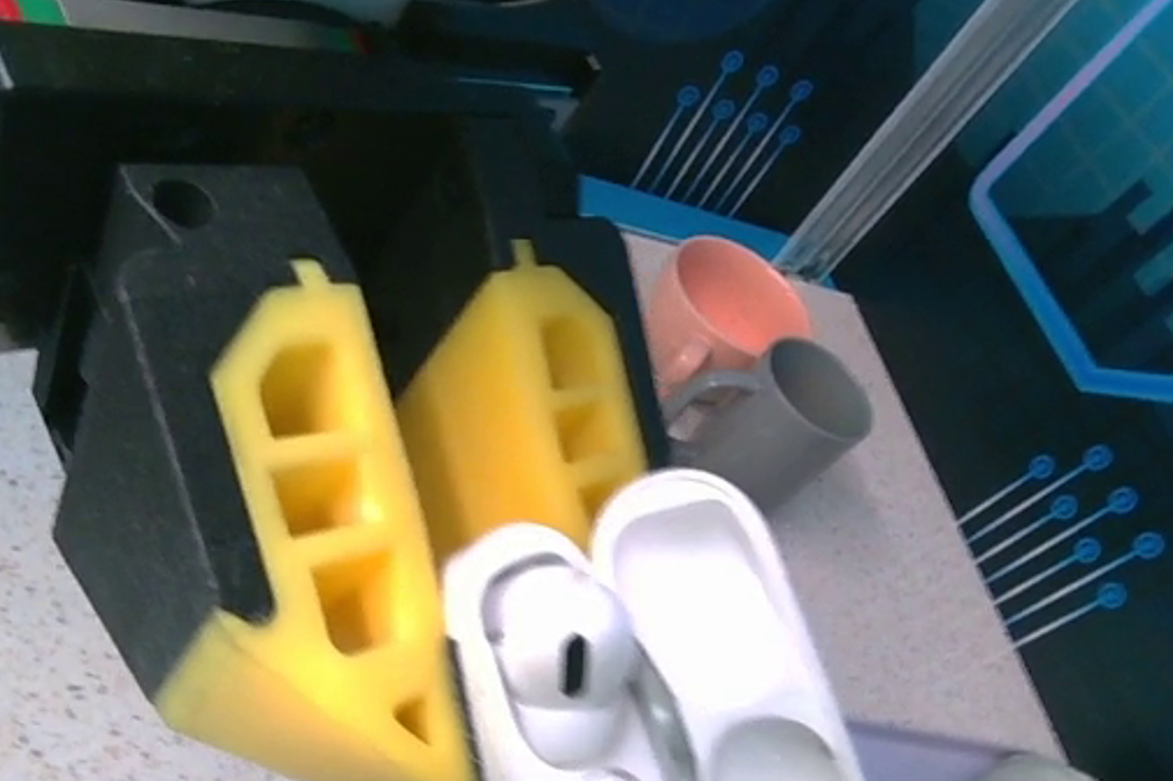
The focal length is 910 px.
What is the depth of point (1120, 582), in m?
0.635
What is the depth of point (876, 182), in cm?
84.4
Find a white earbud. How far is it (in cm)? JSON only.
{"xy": [558, 626], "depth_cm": 9.7}
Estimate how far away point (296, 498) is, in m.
0.099
